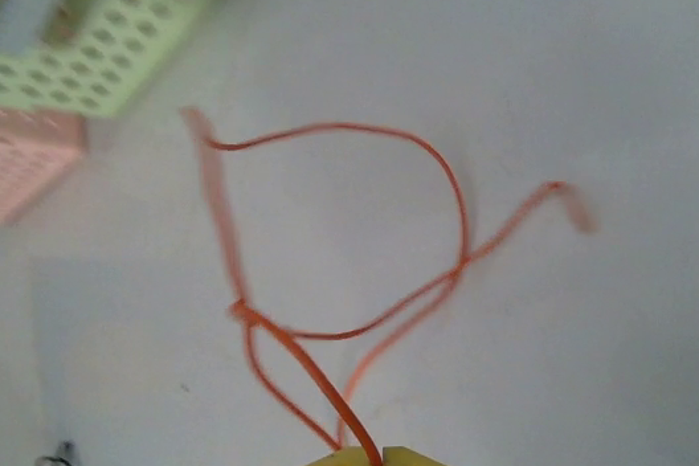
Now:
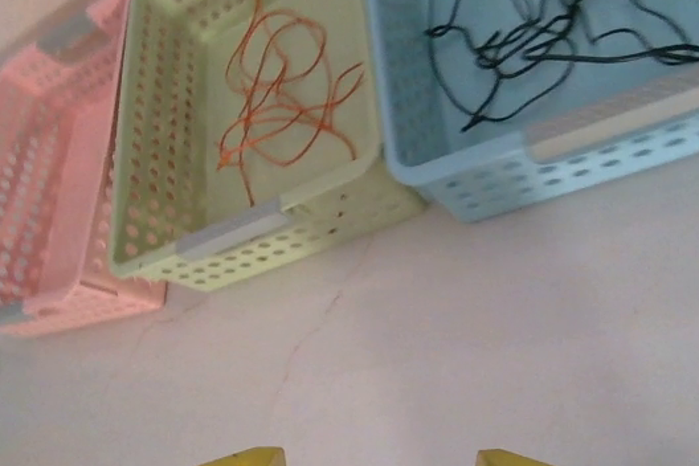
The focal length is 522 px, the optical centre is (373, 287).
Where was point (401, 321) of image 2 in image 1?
[302, 73]
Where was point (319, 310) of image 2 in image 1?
[217, 96]
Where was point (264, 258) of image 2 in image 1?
[137, 46]
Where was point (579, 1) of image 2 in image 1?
out of view
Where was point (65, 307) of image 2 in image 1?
out of view
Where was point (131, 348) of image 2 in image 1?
[73, 209]
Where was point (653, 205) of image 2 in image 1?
out of view
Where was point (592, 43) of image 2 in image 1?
out of view
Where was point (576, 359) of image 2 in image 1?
[530, 38]
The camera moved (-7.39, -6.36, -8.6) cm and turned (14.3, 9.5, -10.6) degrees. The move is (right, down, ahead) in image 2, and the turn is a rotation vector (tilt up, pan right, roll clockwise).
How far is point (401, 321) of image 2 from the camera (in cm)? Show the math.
Match in image 1: (302, 73)
Lens distortion: small
Without the rotation = (302, 73) rotated by (-14.3, -9.5, 10.6) degrees = (247, 193)
Parallax in x = 247 - 401 = -154 px
Pixels from centre = 247 - 373 = -126 px
Depth = (focal length * move right - pixels from centre * move ahead) / parallax = (522 * (-7.39) - (-126) * (-8.6)) / (-154) = (-3857.58 - 1083.6) / (-154) = -4941.18 / (-154) = 32.1 cm
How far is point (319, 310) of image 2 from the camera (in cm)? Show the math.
Match in image 1: (217, 96)
Lens distortion: small
Without the rotation = (217, 96) rotated by (-14.3, -9.5, 10.6) degrees = (158, 194)
Parallax in x = 158 - 319 = -161 px
Pixels from centre = 158 - 373 = -215 px
Depth = (focal length * move right - pixels from centre * move ahead) / parallax = (522 * (-7.39) - (-215) * (-8.6)) / (-161) = (-3857.58 - 1849) / (-161) = -5706.58 / (-161) = 35.4 cm
